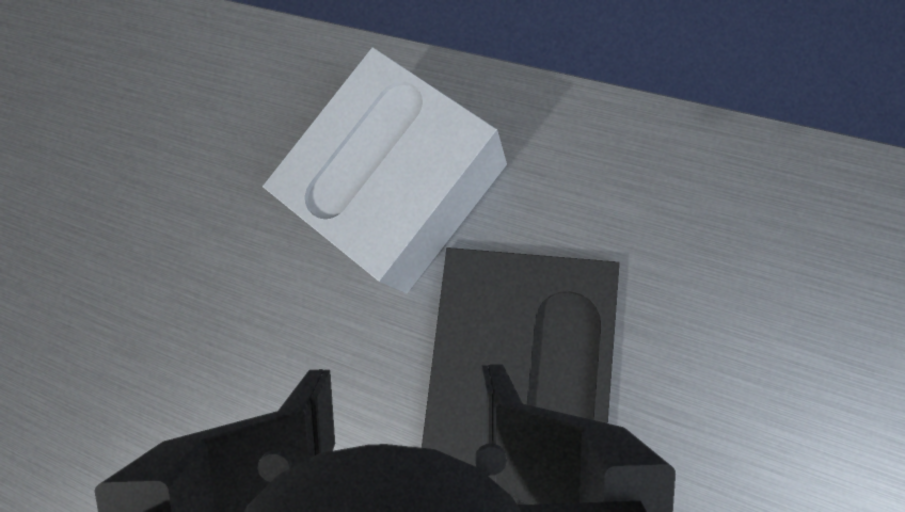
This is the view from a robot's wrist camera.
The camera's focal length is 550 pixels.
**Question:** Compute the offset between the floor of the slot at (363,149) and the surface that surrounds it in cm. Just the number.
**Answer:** 0.4

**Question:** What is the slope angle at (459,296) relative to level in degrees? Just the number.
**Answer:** 0

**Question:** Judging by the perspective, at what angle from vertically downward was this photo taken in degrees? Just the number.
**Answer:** 15

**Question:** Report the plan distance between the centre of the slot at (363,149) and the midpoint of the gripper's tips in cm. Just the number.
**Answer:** 13.8

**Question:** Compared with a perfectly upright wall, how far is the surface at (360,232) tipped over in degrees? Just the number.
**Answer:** 90

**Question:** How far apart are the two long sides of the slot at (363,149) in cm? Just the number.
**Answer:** 2.6

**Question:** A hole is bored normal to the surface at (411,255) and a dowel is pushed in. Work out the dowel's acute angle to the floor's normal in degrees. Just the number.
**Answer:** 90

